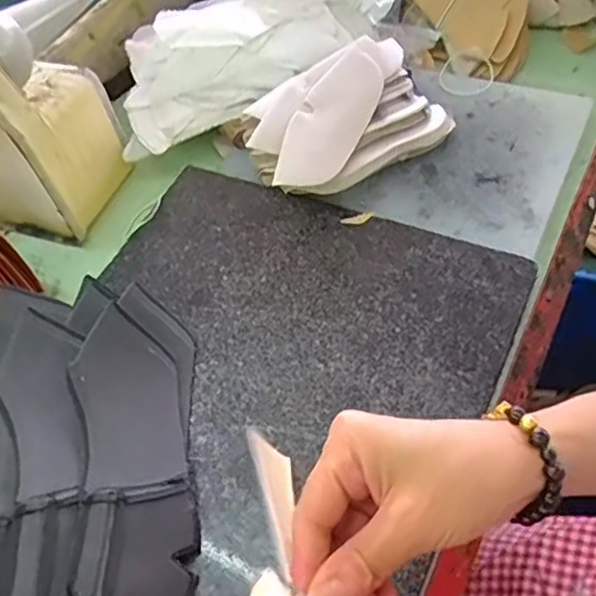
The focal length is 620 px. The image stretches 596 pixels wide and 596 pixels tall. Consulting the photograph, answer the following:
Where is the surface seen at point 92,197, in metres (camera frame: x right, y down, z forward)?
(-0.200, -0.098, 0.602)

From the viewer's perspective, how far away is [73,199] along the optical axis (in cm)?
57.3

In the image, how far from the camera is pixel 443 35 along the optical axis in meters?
0.665

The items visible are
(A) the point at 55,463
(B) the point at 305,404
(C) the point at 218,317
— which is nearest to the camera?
(A) the point at 55,463

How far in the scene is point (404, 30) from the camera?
673 mm

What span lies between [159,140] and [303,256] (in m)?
0.212

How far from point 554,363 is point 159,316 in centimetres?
69.6

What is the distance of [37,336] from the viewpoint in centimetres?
42.6

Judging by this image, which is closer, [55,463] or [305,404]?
[55,463]

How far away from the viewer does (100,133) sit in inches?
23.47

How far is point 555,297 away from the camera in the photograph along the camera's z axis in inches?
19.91

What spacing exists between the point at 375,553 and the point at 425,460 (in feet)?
0.139

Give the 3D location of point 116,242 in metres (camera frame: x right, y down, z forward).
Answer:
(-0.176, -0.053, 0.602)

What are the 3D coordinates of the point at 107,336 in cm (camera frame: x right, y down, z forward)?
(-13.2, 2.6, 43.0)

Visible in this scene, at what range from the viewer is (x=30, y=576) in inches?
13.68

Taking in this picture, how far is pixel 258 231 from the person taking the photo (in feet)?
1.769

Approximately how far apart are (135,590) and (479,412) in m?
0.241

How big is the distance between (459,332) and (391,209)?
0.449 ft

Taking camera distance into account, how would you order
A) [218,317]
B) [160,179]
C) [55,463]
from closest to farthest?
[55,463] < [218,317] < [160,179]

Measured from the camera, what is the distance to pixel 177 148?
649 millimetres

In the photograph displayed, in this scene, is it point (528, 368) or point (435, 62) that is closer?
point (528, 368)

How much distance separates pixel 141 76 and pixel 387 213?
0.317 meters

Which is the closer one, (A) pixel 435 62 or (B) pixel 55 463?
(B) pixel 55 463
